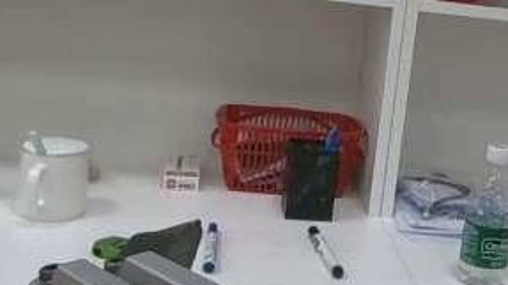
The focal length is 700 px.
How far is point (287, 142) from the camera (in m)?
1.087
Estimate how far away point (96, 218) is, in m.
0.957
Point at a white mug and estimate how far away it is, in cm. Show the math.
Pixel: (55, 176)
Opposite edges: (20, 175), (87, 184)
Apparent size = √((87 - 20)² + (184 - 175)²) = 68 px
Real size ≈ 8.6 cm
Depth = focal length × real size / apparent size = 700 × 8.6 / 68 = 88.5 cm
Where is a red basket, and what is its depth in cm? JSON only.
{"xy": [254, 133], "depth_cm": 111.7}
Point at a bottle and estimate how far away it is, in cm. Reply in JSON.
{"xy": [489, 222], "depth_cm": 84.6}
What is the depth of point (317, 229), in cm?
97.5
